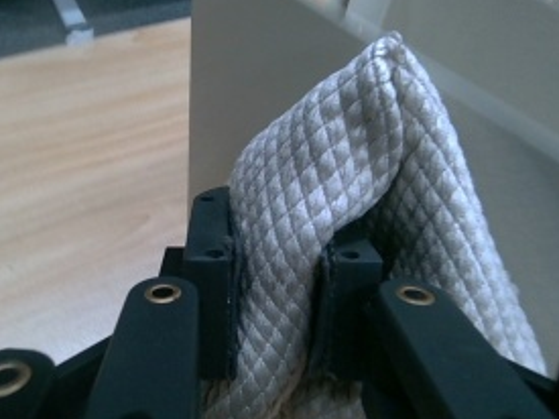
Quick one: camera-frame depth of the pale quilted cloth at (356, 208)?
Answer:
It's roughly 8.5 cm from the lens.
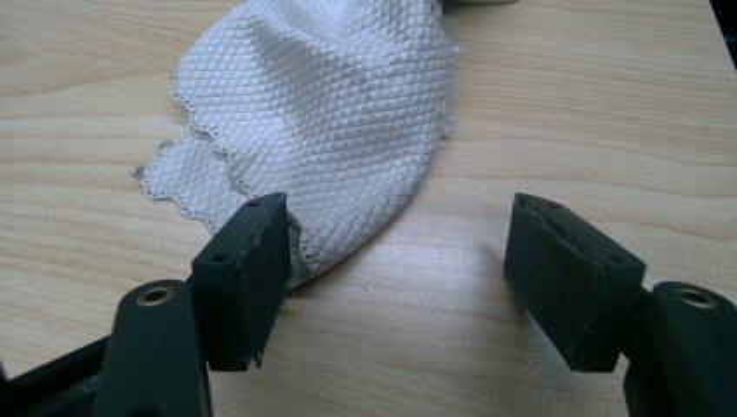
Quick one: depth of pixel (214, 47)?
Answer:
It's roughly 13.2 cm from the lens.
